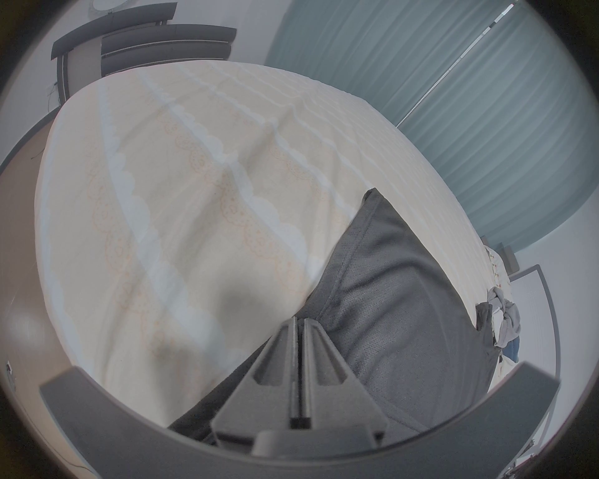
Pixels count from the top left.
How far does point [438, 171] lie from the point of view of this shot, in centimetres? ~101.9cm
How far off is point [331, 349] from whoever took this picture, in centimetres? ~6.3cm
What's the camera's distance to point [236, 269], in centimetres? ~8.7cm
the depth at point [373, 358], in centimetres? ~9.3cm
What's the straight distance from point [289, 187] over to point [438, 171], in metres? ~1.549m
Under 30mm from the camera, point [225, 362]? no
